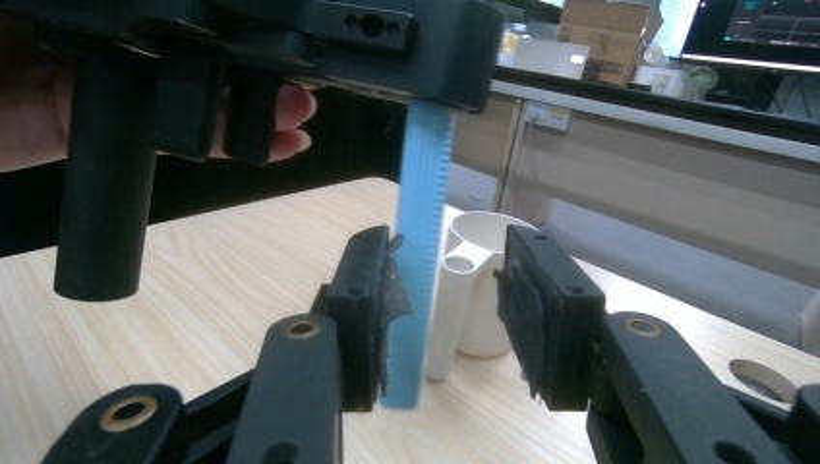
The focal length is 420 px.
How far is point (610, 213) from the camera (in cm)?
145.0
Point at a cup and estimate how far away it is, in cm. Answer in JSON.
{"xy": [470, 260], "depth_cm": 26.9}
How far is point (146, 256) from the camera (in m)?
0.401
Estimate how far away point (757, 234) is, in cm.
123.0
